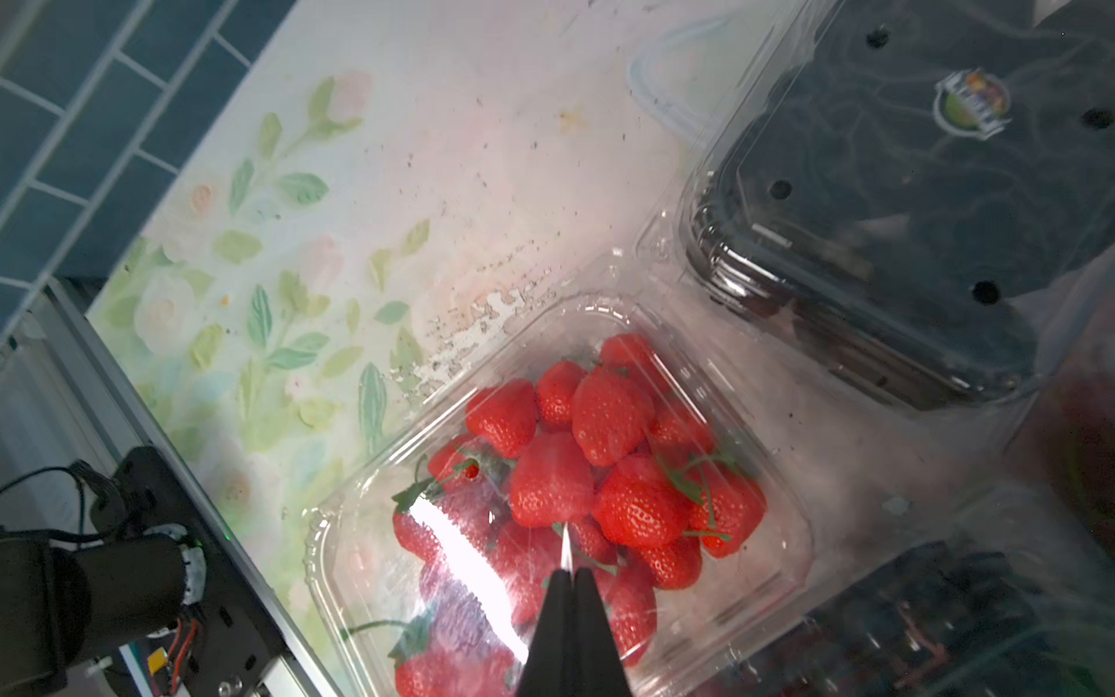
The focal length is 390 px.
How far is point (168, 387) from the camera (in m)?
0.324
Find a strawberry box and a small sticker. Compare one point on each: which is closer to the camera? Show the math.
Strawberry box: pixel (590, 431), depth: about 18.0 cm
Small sticker: pixel (973, 97), depth: about 13.7 cm
Comparison: 13.7 < 18.0
Answer: small sticker
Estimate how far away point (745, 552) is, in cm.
21.2
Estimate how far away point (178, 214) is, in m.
0.347
